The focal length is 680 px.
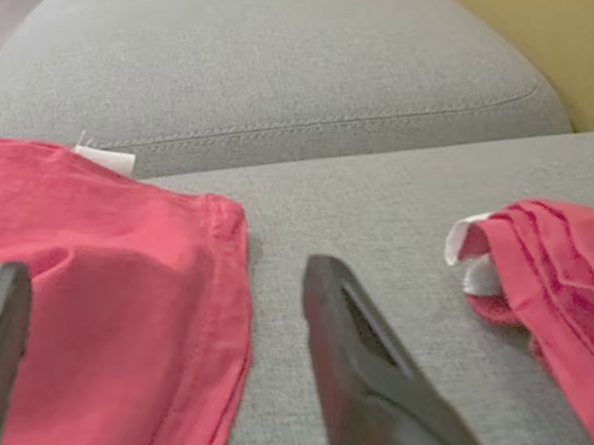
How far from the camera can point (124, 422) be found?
180 millimetres

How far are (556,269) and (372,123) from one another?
35.3 cm

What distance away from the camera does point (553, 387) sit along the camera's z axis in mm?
226

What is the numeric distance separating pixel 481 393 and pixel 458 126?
361 mm

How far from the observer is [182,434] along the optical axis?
200 mm

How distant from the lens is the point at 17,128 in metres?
0.54

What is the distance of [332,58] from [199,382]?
42.8 cm

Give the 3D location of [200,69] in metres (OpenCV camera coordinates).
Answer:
(-0.084, -0.133, 0.588)

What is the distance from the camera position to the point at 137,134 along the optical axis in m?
0.54

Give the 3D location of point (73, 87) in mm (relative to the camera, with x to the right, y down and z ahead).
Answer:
(-196, -120, 579)

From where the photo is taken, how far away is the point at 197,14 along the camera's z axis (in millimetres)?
704

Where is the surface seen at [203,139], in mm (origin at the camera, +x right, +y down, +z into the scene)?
(-74, -65, 535)

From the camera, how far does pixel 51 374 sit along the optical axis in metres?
0.18

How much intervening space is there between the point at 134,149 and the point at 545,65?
14.69 inches

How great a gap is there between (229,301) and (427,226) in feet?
0.35

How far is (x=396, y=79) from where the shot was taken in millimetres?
568

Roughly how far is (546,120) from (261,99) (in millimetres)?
223

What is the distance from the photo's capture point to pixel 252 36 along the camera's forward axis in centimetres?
63.1
